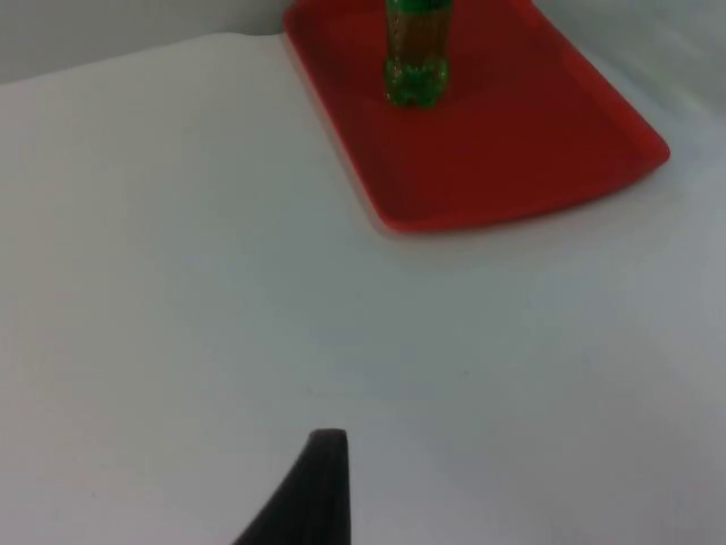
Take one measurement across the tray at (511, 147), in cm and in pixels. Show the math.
Physical size ≈ 27.3 cm
Opposite edges: (328, 115), (639, 115)
Apparent size = 639 - 328 = 311 px
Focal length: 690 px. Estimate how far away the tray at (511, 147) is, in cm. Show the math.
Depth = focal length × physical size / apparent size = 690 × 27.3 / 311 = 60.6 cm
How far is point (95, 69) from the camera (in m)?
0.685
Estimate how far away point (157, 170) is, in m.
0.590
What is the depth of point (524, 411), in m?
0.443
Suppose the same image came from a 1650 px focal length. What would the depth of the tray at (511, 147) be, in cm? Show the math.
Depth = focal length × physical size / apparent size = 1650 × 27.3 / 311 = 144.8 cm
